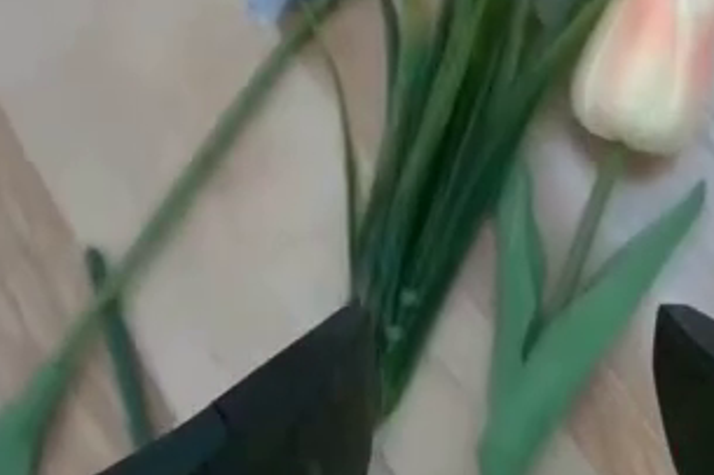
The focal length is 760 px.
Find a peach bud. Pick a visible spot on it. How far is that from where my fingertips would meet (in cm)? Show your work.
Where the fingertips would meet: pixel (518, 340), depth ≈ 10.9 cm
Peach bud: pixel (651, 54), depth ≈ 18.7 cm
Ahead = object depth - fingertip depth = 18.7 - 10.9 = 7.8 cm
Right of the fingertips ≈ 4.1 cm
Down from the fingertips ≈ -5.8 cm
Total distance = √(ahead² + right² + down²) = √(7.8² + 4.1² + (-5.8)²) = 10.5 cm
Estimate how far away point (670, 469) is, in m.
0.191
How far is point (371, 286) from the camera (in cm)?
20.6
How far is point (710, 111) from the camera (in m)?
0.206
